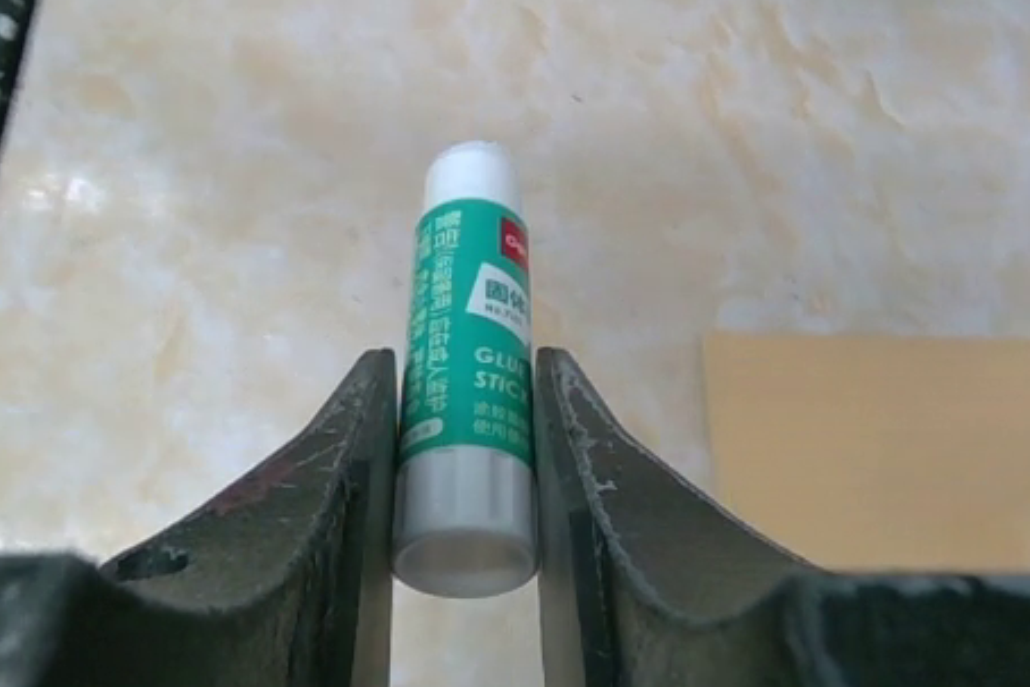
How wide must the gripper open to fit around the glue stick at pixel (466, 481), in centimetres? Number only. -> 2
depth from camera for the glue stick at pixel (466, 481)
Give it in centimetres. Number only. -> 12
